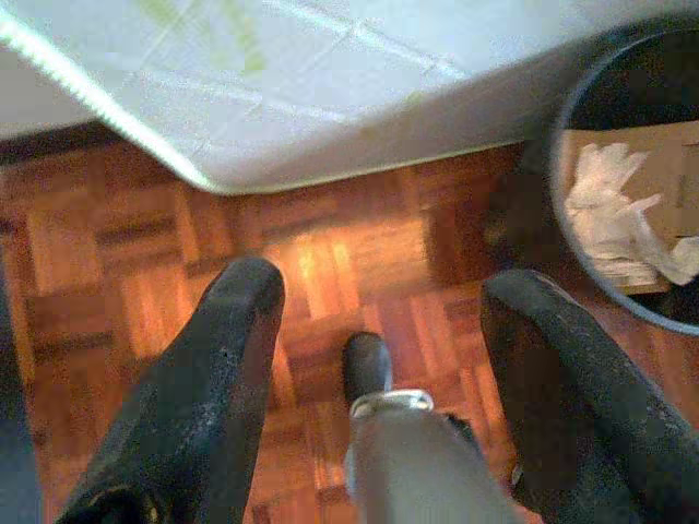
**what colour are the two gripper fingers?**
they're black.

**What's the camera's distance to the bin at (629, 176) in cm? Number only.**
50.6

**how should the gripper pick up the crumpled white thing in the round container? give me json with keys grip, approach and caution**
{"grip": "gentle pinch on a loose fold", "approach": "from above, through the open top", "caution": "it looks thin and could tear, so don't yank it, and keep clear of the rim"}

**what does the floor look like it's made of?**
wood, laid as parquet

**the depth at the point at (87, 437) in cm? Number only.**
64.2

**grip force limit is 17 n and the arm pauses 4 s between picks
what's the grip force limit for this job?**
17 n

